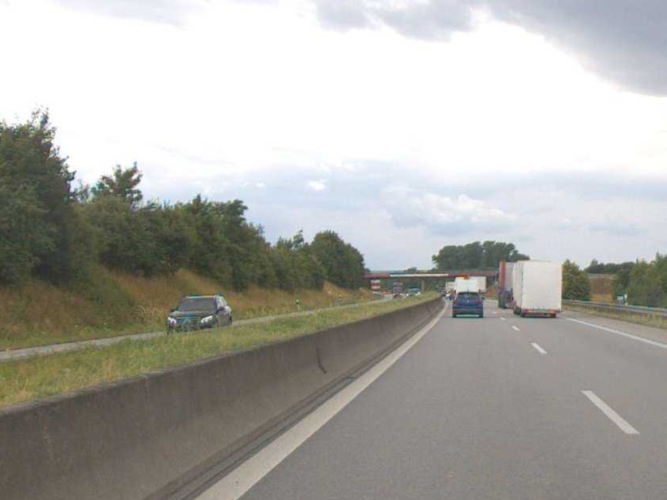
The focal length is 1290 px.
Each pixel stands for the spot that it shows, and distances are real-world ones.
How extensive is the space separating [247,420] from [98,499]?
16.5ft

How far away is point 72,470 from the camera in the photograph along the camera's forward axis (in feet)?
26.1

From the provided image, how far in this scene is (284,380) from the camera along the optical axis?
643 inches

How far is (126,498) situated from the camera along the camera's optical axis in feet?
28.0

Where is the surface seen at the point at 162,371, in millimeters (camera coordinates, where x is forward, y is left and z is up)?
(10673, 1364, -942)

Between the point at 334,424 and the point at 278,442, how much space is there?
1758 mm

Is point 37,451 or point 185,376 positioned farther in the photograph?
point 185,376

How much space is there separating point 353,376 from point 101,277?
57.7m

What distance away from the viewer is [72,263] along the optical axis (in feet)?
231

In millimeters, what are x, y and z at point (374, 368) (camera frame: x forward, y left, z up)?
(25080, -802, -2187)

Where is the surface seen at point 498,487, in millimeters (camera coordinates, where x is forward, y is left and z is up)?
(9747, -1256, -1739)

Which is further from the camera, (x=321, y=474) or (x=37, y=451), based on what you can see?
(x=321, y=474)

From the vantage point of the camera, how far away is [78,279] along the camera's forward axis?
7140cm

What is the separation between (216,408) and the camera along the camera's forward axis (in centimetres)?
1209

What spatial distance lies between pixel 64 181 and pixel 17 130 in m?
3.90

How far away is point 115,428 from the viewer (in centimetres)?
898

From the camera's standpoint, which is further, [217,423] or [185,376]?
[217,423]

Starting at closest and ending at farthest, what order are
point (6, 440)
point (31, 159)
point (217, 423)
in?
point (6, 440)
point (217, 423)
point (31, 159)

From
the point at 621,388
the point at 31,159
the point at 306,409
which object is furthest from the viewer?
the point at 31,159

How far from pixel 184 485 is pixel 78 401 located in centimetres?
191

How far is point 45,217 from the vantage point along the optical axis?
2615 inches

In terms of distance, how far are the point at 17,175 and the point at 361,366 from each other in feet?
144

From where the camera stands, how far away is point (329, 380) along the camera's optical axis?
1967 centimetres
